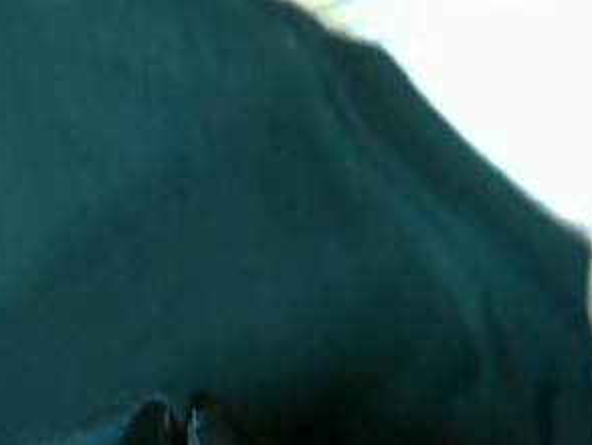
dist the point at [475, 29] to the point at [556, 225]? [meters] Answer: About 0.061 m, straight-line.
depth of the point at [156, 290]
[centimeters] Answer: The camera is 22.4 cm from the point at [156, 290].
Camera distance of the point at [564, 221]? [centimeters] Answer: Around 19.7 cm.
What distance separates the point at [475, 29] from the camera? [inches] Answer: Looks like 8.0 in.
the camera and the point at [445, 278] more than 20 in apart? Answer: no
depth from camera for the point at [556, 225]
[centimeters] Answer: It's 19.7 cm away.
